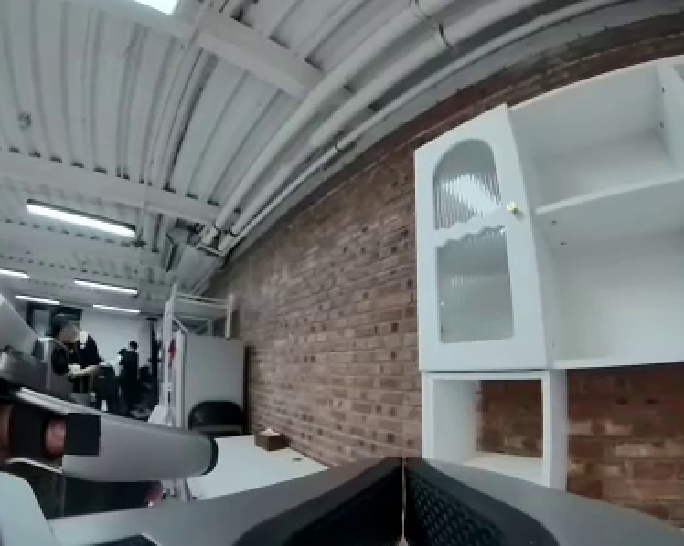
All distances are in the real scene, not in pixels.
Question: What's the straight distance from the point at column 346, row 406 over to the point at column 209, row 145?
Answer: 223.9 cm

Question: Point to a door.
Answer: column 476, row 247

